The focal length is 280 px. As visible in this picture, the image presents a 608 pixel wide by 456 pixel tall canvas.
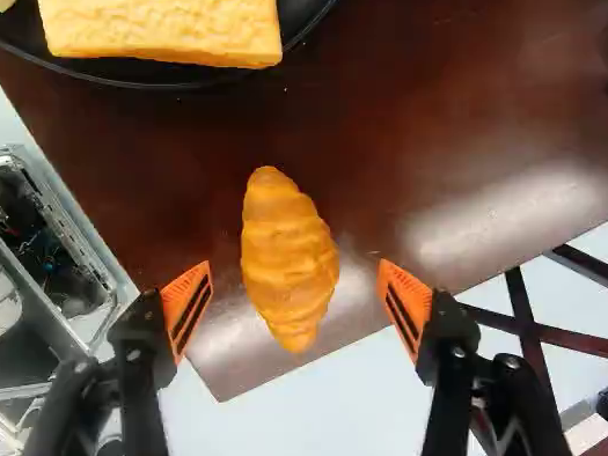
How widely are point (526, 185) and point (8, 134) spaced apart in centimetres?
110.3

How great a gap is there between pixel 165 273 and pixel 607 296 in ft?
7.392

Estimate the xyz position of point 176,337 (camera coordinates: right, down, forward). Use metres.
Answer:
(-0.065, 0.056, 0.141)

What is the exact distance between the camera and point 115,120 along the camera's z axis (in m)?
0.157

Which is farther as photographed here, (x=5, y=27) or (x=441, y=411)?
(x=5, y=27)

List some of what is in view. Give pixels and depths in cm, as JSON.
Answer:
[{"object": "croissant", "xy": [290, 262], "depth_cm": 17.0}, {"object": "black plate", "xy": [321, 4], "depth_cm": 14.8}]

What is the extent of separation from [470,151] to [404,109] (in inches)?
2.72

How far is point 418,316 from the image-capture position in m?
0.141

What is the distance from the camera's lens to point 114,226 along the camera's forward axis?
0.579 feet

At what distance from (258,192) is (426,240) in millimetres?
153

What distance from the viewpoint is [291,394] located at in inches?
49.54

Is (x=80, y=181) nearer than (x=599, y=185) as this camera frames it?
Yes

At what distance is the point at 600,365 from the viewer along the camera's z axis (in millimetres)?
1788

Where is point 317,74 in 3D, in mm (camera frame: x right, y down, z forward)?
(9, -98, 175)

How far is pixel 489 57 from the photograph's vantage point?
198 mm

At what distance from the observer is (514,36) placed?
19.8 centimetres

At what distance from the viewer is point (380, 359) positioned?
1311mm

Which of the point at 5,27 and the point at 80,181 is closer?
the point at 5,27
